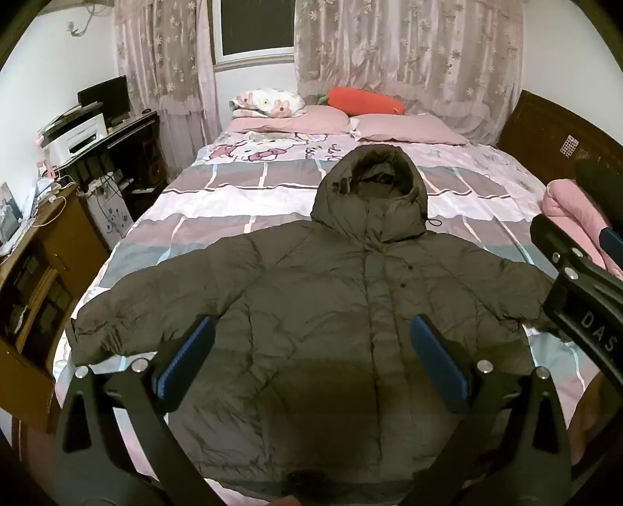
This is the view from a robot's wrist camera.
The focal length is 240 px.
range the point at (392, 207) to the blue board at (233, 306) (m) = No blue board in view
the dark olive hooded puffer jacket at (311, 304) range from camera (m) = 0.405
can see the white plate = No
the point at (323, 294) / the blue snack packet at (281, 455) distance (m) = Not found
